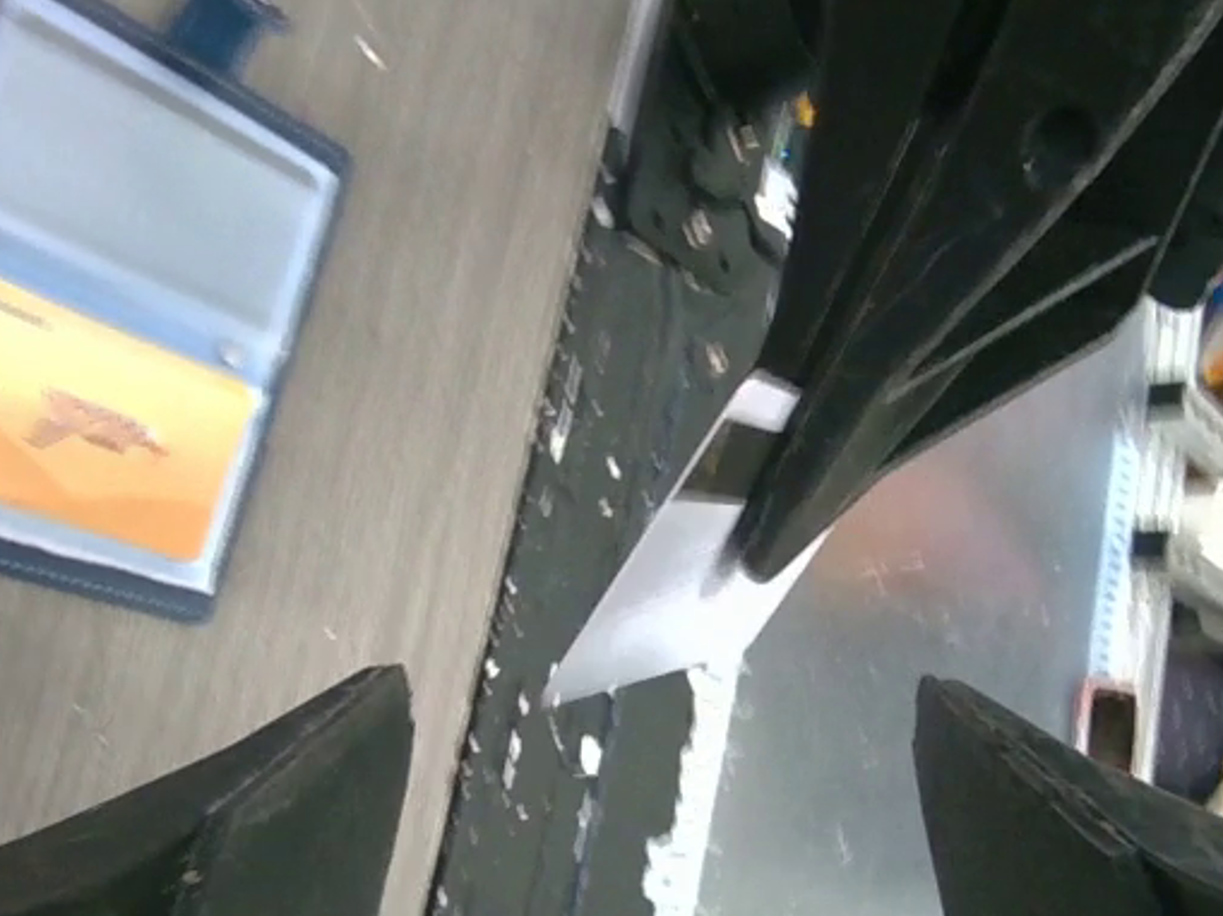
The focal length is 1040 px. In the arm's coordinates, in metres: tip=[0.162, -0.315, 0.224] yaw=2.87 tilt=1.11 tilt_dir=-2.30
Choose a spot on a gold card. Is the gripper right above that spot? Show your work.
Gold card: pixel (42, 414)
Going straight down, the gripper lands at: (605, 680)
Gap right in the image ≈ -0.043 m
Gap up in the image ≈ 0.062 m
Image right, in the arm's axes = (cos(yaw), sin(yaw)) = (cos(2.87), sin(2.87)) = (-0.963, 0.268)
Image up, in the arm's axes = (-sin(yaw), cos(yaw)) = (-0.268, -0.963)
Move = gap right × image right + gap up × image up = -0.043 × (-0.963, 0.268) + 0.062 × (-0.268, -0.963) = (0.025, -0.071) m
Goal = tip + move = (0.162, -0.315) + (0.025, -0.071) = (0.187, -0.386) m
Distance to move = √(0.025² + (-0.071)²) = 0.075 m
Lined up (within 0.02 m)? 0.075 ≥ 0.02, so no
